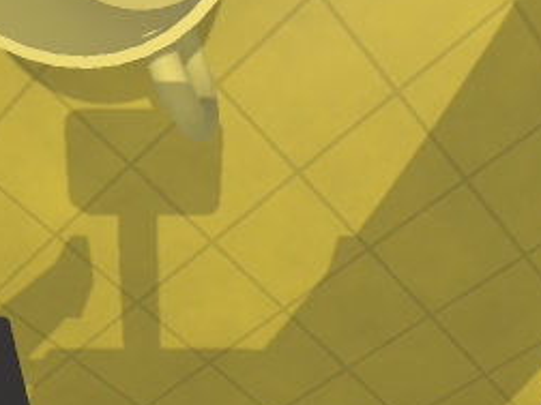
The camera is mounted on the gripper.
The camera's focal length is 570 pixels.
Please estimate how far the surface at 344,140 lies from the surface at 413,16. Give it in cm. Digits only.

5.7

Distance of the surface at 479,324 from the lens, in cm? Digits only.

31.1

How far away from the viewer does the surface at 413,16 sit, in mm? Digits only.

243

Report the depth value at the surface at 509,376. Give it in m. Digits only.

0.327

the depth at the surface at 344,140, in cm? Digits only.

26.4

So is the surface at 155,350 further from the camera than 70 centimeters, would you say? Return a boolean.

False

